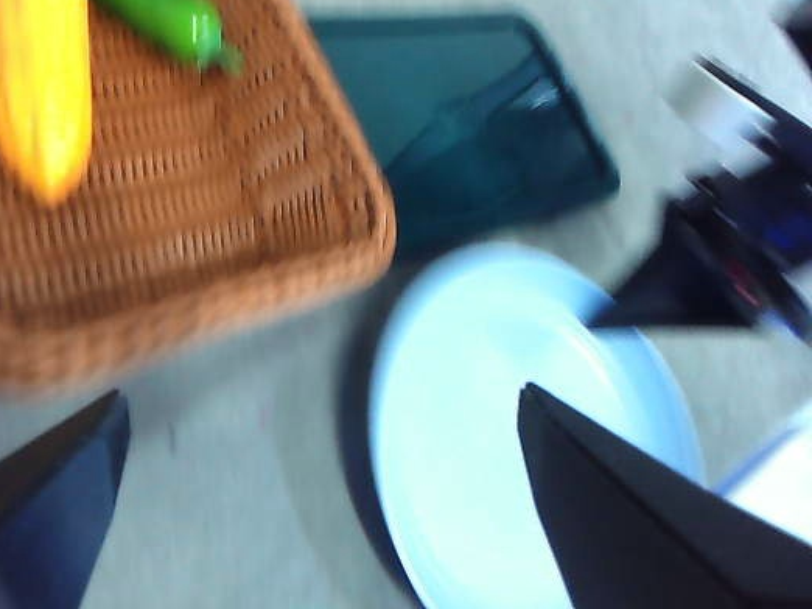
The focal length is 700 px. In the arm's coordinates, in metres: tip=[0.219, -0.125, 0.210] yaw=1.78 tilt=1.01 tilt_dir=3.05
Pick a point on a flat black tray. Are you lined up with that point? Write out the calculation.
Flat black tray: pixel (470, 126)
Where the gripper would land if it went straight down: (113, 569)
Error right in the image ≈ 0.191 m
Error up in the image ≈ 0.284 m
Image right, in the arm's axes = (cos(yaw), sin(yaw)) = (cos(1.78), sin(1.78)) = (-0.208, 0.978)
Image up, in the arm's axes = (-sin(yaw), cos(yaw)) = (-0.978, -0.208)
Move = error right × image right + error up × image up = 0.191 × (-0.208, 0.978) + 0.284 × (-0.978, -0.208) = (-0.317, 0.128) m
Target = tip + move = (0.219, -0.125) + (-0.317, 0.128) = (-0.098, 0.003) m
Length of the move = √((-0.317)² + 0.128²) = 0.342 m
Lined up (within 0.02 m)? 0.342 ≥ 0.02, so no
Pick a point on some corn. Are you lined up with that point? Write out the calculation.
Corn: pixel (31, 39)
Where the gripper would land if it went straight down: (113, 569)
Error right in the image ≈ -0.075 m
Error up in the image ≈ 0.180 m
Image right, in the arm's axes = (cos(yaw), sin(yaw)) = (cos(1.78), sin(1.78)) = (-0.208, 0.978)
Image up, in the arm's axes = (-sin(yaw), cos(yaw)) = (-0.978, -0.208)
Move = error right × image right + error up × image up = -0.075 × (-0.208, 0.978) + 0.180 × (-0.978, -0.208) = (-0.160, -0.111) m
Target = tip + move = (0.219, -0.125) + (-0.160, -0.111) = (0.059, -0.236) m
Length of the move = √((-0.160)² + (-0.111)²) = 0.195 m
Lined up (within 0.02 m)? 0.195 ≥ 0.02, so no
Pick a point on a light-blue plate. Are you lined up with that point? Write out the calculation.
Light-blue plate: pixel (464, 407)
Where the gripper would land if it went straight down: (113, 569)
Error right in the image ≈ 0.170 m
Error up in the image ≈ 0.089 m
Image right, in the arm's axes = (cos(yaw), sin(yaw)) = (cos(1.78), sin(1.78)) = (-0.208, 0.978)
Image up, in the arm's axes = (-sin(yaw), cos(yaw)) = (-0.978, -0.208)
Move = error right × image right + error up × image up = 0.170 × (-0.208, 0.978) + 0.089 × (-0.978, -0.208) = (-0.122, 0.148) m
Target = tip + move = (0.219, -0.125) + (-0.122, 0.148) = (0.097, 0.023) m
Length of the move = √((-0.122)² + 0.148²) = 0.192 m
Lined up (within 0.02 m)? 0.192 ≥ 0.02, so no
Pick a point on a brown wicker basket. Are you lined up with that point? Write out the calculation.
Brown wicker basket: pixel (207, 220)
Where the gripper would land if it went straight down: (113, 569)
Error right in the image ≈ 0.016 m
Error up in the image ≈ 0.153 m
Image right, in the arm's axes = (cos(yaw), sin(yaw)) = (cos(1.78), sin(1.78)) = (-0.208, 0.978)
Image up, in the arm's axes = (-sin(yaw), cos(yaw)) = (-0.978, -0.208)
Move = error right × image right + error up × image up = 0.016 × (-0.208, 0.978) + 0.153 × (-0.978, -0.208) = (-0.153, -0.016) m
Target = tip + move = (0.219, -0.125) + (-0.153, -0.016) = (0.066, -0.141) m
Length of the move = √((-0.153)² + (-0.016)²) = 0.154 m
Lined up (within 0.02 m)? 0.154 ≥ 0.02, so no
